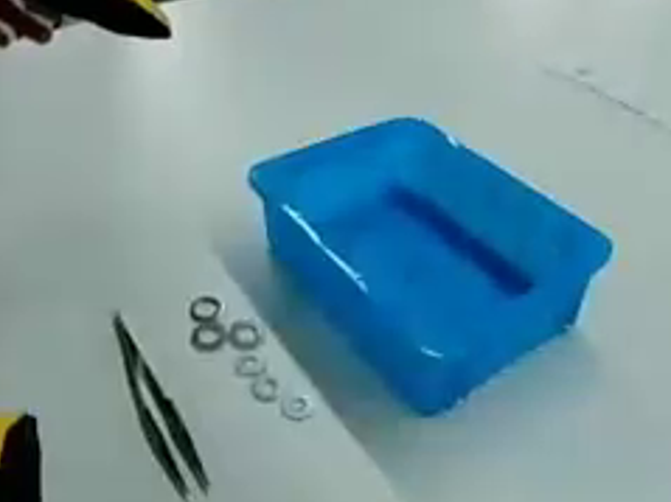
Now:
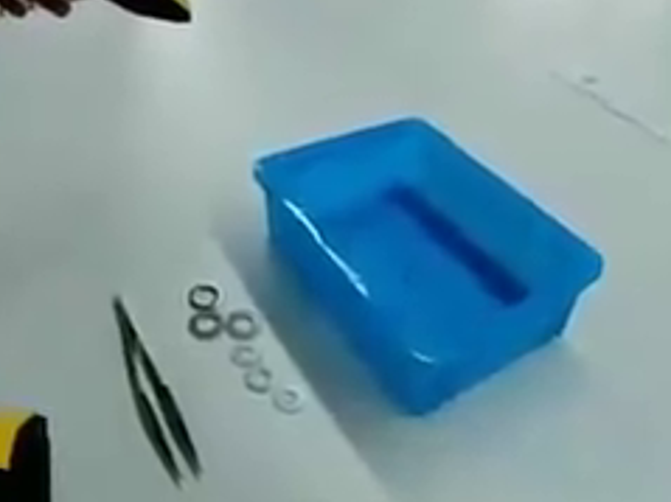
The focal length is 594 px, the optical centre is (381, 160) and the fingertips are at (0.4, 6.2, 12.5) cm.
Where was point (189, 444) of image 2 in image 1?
[195, 456]
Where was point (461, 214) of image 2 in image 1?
[464, 209]
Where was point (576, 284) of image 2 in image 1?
[586, 270]
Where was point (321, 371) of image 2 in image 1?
[327, 376]
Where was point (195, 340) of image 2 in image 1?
[197, 352]
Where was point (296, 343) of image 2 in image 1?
[301, 349]
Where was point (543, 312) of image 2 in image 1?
[552, 301]
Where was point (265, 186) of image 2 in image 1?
[261, 193]
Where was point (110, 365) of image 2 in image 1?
[112, 381]
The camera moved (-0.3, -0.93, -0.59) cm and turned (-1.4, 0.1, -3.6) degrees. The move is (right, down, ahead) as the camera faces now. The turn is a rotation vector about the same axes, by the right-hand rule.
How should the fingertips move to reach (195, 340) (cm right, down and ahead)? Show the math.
Match in image 1: (197, 352)
Lens distortion: noticeable, but triangulation still works here
Corrected for the turn = (197, 352) rotated by (1.4, -0.1, 3.6) degrees = (186, 324)
Parallax in y = 324 - 340 = -16 px
Pixels from centre = 324 - 160 = 164 px
Depth = (focal length * move down - pixels from centre * move ahead) / parallax = (594 * (-0.93) - 164 * (-0.59)) / (-16) = (-552.42 - (-96.76)) / (-16) = -455.66 / (-16) = 28.5 cm
Right of the camera: about -9.5 cm
Down from the camera: about 9.2 cm
Offset = (right, down, depth) - fingertips = (-9.5, 9.2, 28.5) - (0.4, 6.2, 12.5) = (-9.9, 3.0, 16.0) cm
Is that point where the fingertips would close? no
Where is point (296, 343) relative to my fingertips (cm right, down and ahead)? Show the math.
Match in image 1: (301, 349)
Lens distortion: small
Corrected for the turn = (301, 349) rotated by (1.4, -0.1, 3.6) degrees = (289, 328)
Parallax in y = 328 - 343 = -15 px
Pixels from centre = 328 - 160 = 168 px
Depth = (focal length * move down - pixels from centre * move ahead) / parallax = (594 * (-0.93) - 168 * (-0.59)) / (-15) = (-552.42 - (-99.12)) / (-15) = -453.3 / (-15) = 30.2 cm
Right of the camera: about -4.5 cm
Down from the camera: about 9.7 cm
Offset = (right, down, depth) - fingertips = (-4.5, 9.7, 30.2) - (0.4, 6.2, 12.5) = (-4.9, 3.5, 17.7) cm
Is that point where the fingertips would close? no
